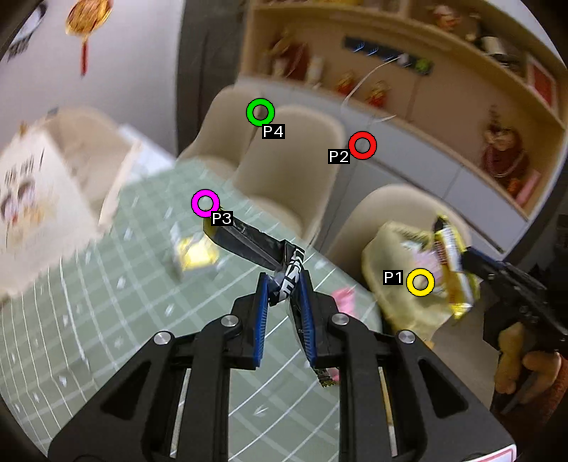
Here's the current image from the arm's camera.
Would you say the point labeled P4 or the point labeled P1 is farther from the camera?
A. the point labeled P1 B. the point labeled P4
B. the point labeled P4
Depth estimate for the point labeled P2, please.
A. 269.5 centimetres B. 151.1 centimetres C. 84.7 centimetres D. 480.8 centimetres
C. 84.7 centimetres
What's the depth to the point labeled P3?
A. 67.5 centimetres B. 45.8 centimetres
B. 45.8 centimetres
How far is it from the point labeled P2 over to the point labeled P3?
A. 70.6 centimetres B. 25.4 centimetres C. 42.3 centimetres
A. 70.6 centimetres
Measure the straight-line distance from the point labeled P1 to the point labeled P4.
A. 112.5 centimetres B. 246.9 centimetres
A. 112.5 centimetres
